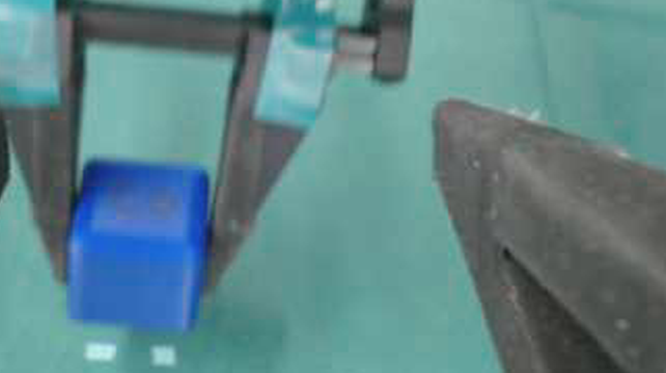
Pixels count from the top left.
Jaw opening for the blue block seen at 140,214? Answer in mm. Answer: 34 millimeters.
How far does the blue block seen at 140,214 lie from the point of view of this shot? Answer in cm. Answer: 34.7 centimeters.
